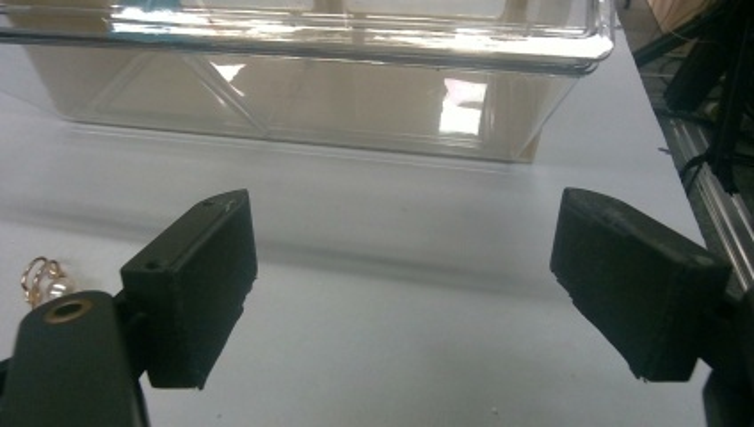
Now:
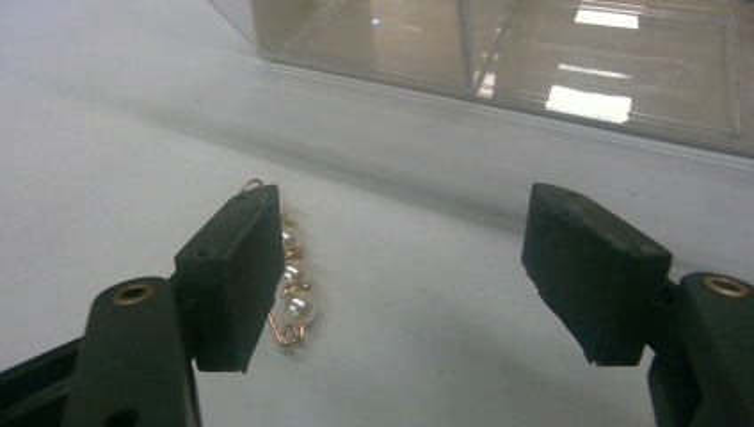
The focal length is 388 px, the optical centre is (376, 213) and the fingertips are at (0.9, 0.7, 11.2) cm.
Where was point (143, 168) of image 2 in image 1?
out of view
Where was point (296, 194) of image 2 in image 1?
[91, 263]
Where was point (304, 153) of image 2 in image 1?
[104, 218]
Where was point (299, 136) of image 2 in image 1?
[100, 200]
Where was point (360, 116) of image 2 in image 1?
[162, 170]
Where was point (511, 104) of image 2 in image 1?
[305, 139]
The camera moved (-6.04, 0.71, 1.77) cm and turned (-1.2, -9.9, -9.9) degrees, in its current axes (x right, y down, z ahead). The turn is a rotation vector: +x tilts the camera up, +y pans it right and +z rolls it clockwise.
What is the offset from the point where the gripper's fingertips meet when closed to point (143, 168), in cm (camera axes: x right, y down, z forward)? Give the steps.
Same point in image 1: out of view, so can't triangulate
Depth by eye ≈ 18.8 cm
Right of the camera = (x - centre x) × depth / focal length = (143 - 376) × 18.8 / 388 = -11.3 cm
Down from the camera = (y - centre y) × depth / focal length = (168 - 213) × 18.8 / 388 = -2.2 cm
From the fingertips = (right, down, depth) - fingertips = (-11.3, -2.2, 18.8) - (0.9, 0.7, 11.2) = (-12.2, -2.9, 7.6) cm
Between the fingers? no
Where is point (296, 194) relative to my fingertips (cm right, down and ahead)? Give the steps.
Same point in image 1: (91, 263)
Lens distortion: small
Corrected for the turn = (91, 263) rotated by (1.2, 9.9, 9.9) degrees = (180, 211)
Parallax in x = 180 - 296 = -116 px
Pixels from centre = 180 - 376 = -196 px
Depth = (focal length × move right - pixels from centre × move ahead) / parallax = (388 × (-6.04) - (-196) × 1.77) / (-116) = (-2343.52 - (-346.92)) / (-116) = -1996.6 / (-116) = 17.2 cm
Right of the camera = (x - centre x) × depth / focal length = (296 - 376) × 17.2 / 388 = -3.5 cm
Down from the camera = (y - centre y) × depth / focal length = (194 - 213) × 17.2 / 388 = -0.8 cm
From the fingertips = (right, down, depth) - fingertips = (-3.5, -0.8, 17.2) - (0.9, 0.7, 11.2) = (-4.4, -1.5, 6.0) cm
Between the fingers? no
